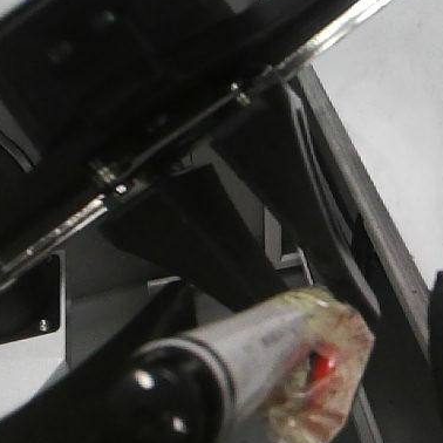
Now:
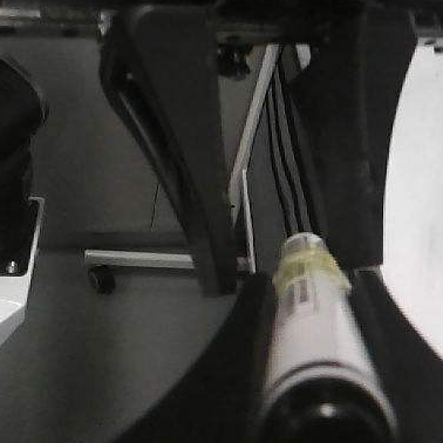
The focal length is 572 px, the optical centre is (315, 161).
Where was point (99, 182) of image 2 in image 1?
hidden
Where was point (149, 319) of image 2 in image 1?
hidden
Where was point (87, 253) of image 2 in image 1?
[149, 284]
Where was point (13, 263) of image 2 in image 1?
[44, 321]
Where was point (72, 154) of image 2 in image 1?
hidden
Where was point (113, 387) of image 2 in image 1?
hidden
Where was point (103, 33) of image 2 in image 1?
moved
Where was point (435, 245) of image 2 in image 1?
out of view
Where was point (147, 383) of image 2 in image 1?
hidden
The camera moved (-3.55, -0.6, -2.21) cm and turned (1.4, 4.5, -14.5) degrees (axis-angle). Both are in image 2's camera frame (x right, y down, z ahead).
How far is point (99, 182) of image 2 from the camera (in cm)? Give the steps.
In image 1: hidden, so can't triangulate
Estimated depth ≈ 116.8 cm
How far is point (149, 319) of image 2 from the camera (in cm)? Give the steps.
In image 1: hidden, so can't triangulate
Estimated depth ≈ 127.5 cm
